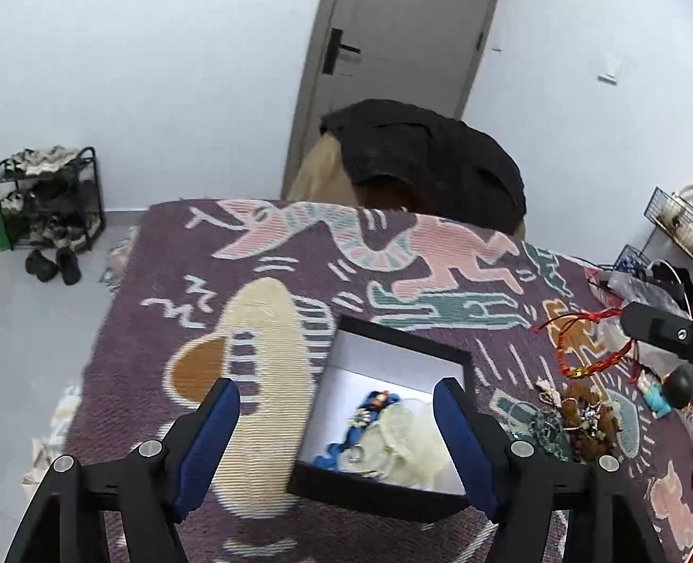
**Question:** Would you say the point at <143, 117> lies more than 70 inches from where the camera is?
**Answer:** Nope.

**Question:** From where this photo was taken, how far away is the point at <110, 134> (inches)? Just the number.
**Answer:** 46.2

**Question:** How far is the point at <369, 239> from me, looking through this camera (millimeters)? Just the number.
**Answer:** 428

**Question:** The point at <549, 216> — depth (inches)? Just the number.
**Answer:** 42.4

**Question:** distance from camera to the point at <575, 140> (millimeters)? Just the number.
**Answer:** 916

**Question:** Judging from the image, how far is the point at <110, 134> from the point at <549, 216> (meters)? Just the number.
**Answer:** 1.981

